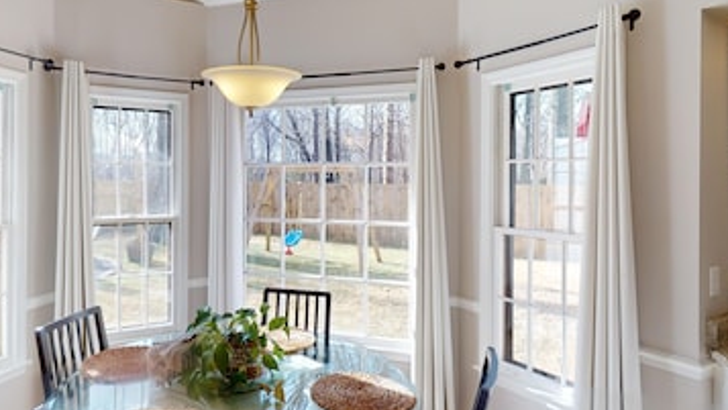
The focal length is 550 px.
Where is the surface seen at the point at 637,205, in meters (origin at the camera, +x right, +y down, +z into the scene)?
(1.18, 0.01, 2.65)

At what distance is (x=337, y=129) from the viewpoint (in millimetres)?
3774

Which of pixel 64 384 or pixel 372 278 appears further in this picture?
pixel 372 278

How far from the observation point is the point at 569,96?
10.1ft

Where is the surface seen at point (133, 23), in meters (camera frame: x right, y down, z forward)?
(-1.57, -1.22, 3.59)

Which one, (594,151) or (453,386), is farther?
(453,386)

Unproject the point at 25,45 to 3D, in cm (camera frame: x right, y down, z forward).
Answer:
(-203, -95, 309)

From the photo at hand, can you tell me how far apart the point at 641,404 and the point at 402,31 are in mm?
2435

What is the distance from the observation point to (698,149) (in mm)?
2466

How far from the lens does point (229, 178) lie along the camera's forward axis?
3844mm

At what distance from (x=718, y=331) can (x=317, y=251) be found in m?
2.22

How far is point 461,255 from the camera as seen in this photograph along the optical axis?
3.56 meters

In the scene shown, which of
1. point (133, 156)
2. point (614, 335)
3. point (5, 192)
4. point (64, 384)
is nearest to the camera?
point (64, 384)

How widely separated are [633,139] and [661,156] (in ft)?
0.47

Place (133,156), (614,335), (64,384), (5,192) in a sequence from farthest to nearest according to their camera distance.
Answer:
(133,156) → (5,192) → (614,335) → (64,384)

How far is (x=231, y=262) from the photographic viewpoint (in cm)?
386

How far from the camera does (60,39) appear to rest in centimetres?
334

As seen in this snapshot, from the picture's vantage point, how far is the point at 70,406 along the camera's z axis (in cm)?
189

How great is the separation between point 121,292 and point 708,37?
11.5 feet

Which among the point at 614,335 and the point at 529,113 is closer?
the point at 614,335

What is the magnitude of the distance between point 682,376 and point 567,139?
124 centimetres

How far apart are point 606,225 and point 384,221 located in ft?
4.77

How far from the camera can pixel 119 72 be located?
3.52 metres
